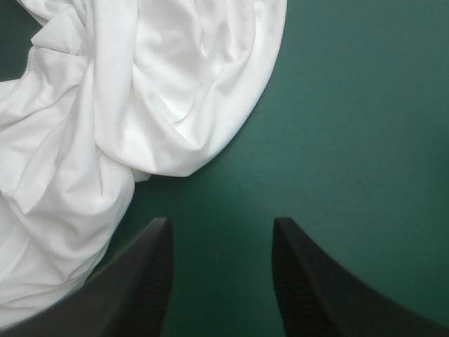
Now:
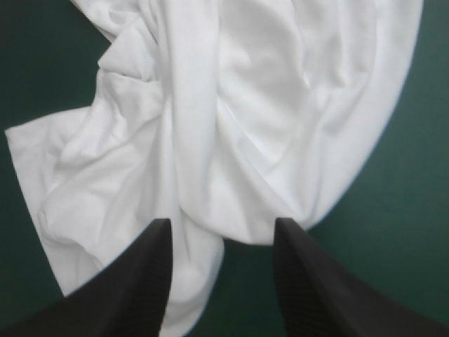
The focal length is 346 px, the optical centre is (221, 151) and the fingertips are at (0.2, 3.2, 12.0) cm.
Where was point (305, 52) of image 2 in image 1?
[202, 31]
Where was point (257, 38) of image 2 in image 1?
[167, 22]
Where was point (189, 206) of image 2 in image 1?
[103, 142]
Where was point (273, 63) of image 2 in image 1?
[179, 40]
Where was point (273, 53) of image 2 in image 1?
[178, 32]
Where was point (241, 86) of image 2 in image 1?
[154, 59]
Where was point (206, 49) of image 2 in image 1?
[126, 25]
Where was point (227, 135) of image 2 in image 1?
[140, 90]
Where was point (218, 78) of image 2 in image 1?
[135, 51]
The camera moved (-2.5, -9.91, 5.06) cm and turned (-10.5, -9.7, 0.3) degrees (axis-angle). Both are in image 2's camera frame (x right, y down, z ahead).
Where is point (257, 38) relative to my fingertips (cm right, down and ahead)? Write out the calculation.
In image 1: (167, 22)
Lens distortion: small
With the camera's turn undone = (167, 22) rotated by (10.5, 9.7, -0.3) degrees = (223, -54)
Shift in y = -54 - 38 = -92 px
Pixels from centre = -54 - 151 = -205 px
Depth = (focal length · move down - pixels from centre · move ahead) / shift = (346 · (-9.91) - (-205) · 5.06) / (-92) = (-3428.86 - (-1037.3)) / (-92) = -2391.56 / (-92) = 26.0 cm
Right of the camera = (x - centre x) · depth / focal length = (257 - 221) · 26.0 / 346 = 2.7 cm
Down from the camera = (y - centre y) · depth / focal length = (38 - 151) · 26.0 / 346 = -8.5 cm
From the fingertips = (right, down, depth) - fingertips = (2.7, -8.5, 26.0) - (0.2, 3.2, 12.0) = (2.5, -11.7, 14.0) cm
Is that point where the fingertips would close? no
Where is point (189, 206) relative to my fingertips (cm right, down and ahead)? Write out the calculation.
In image 1: (103, 142)
Lens distortion: small
With the camera's turn undone = (103, 142) rotated by (10.5, 9.7, -0.3) degrees = (164, 80)
Shift in y = 80 - 206 = -126 px
Pixels from centre = 80 - 151 = -71 px
Depth = (focal length · move down - pixels from centre · move ahead) / shift = (346 · (-9.91) - (-71) · 5.06) / (-126) = (-3428.86 - (-359.26)) / (-126) = -3069.6 / (-126) = 24.4 cm
Right of the camera = (x - centre x) · depth / focal length = (189 - 221) · 24.4 / 346 = -2.3 cm
Down from the camera = (y - centre y) · depth / focal length = (206 - 151) · 24.4 / 346 = 3.9 cm
From the fingertips = (right, down, depth) - fingertips = (-2.3, 3.9, 24.4) - (0.2, 3.2, 12.0) = (-2.5, 0.7, 12.4) cm
Is that point where the fingertips would close? no
